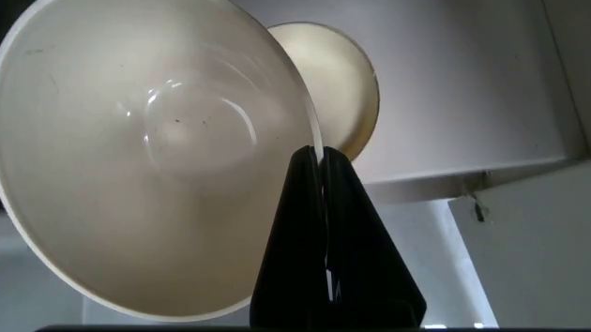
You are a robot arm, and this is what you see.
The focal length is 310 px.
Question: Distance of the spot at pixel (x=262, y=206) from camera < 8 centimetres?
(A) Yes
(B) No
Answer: B

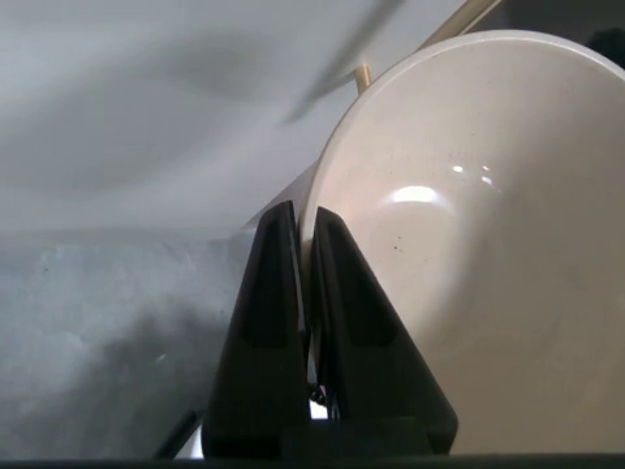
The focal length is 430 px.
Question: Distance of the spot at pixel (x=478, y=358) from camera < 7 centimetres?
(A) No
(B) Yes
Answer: A

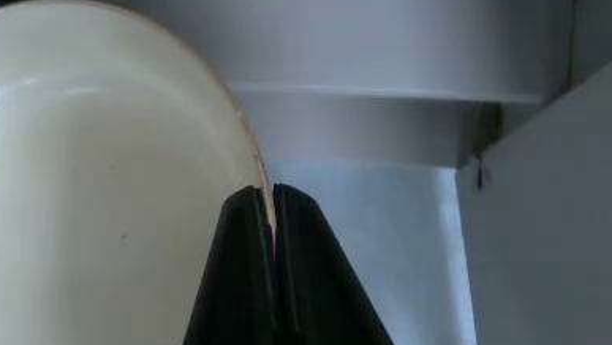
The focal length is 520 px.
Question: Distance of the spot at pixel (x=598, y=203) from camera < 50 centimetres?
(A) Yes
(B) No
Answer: A

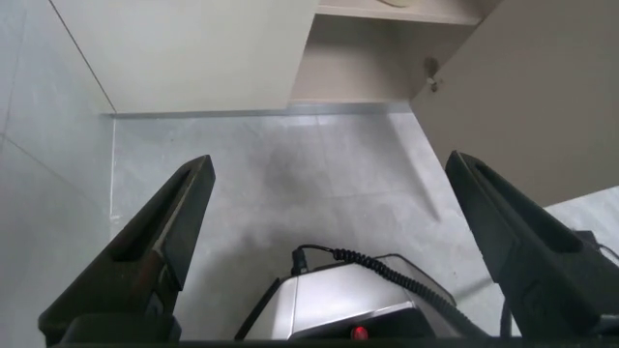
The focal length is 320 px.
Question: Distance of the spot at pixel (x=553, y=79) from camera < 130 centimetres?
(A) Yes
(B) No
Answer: A

